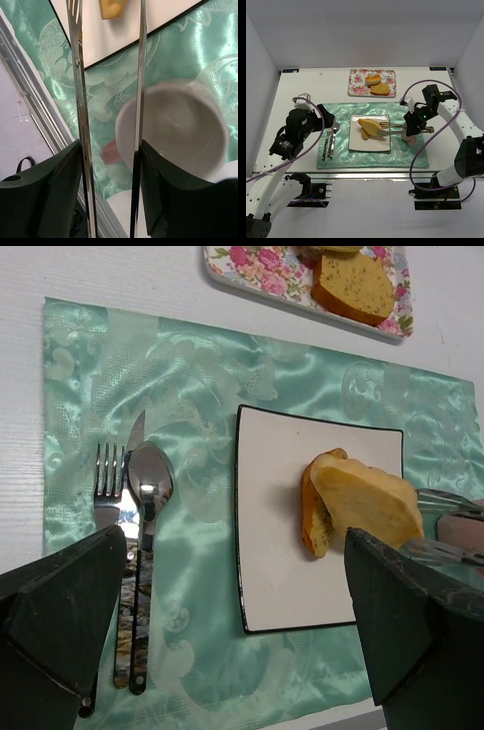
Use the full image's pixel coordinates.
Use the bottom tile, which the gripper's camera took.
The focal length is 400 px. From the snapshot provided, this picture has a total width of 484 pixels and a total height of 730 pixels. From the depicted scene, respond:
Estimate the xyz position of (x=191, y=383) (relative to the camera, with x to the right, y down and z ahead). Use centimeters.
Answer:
(-4.9, -10.1, 38.5)

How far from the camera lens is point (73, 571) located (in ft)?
0.34

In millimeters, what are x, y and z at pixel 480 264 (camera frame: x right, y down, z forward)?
(400, -375, 655)

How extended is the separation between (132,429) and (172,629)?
178 mm

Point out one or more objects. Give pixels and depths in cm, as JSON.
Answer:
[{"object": "top slice", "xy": [366, 503], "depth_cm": 35.2}, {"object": "spoon", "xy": [149, 488], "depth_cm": 34.7}, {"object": "fork", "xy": [109, 473], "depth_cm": 33.7}]

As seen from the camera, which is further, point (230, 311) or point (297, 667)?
point (230, 311)

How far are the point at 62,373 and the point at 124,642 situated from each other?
0.23 meters

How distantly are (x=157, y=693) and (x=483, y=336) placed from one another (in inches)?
26.77

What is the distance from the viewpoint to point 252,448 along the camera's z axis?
387 millimetres

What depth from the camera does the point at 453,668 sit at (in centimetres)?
7.1

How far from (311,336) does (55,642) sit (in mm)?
447

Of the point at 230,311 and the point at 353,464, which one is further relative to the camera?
the point at 230,311

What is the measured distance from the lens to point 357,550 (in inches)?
5.18

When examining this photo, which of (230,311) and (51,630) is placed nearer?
(51,630)

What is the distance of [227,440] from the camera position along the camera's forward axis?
1.279 feet

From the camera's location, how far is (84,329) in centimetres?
34.7

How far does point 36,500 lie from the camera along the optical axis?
0.31 meters

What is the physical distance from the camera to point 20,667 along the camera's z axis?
0.08 metres
